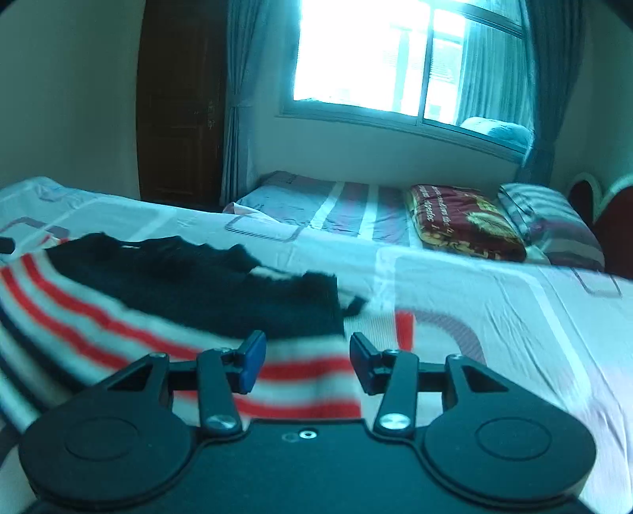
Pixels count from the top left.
- Depth of point (262, 386) from the viewer?
- ~0.181 m
- Next, the distance between point (495, 212) and point (259, 400).
- ~1.385 m
- So how far is point (262, 386) from point (118, 336)?
- ~0.129 m
- I need to know: is point (499, 221) over 2 m from the camera?
- No
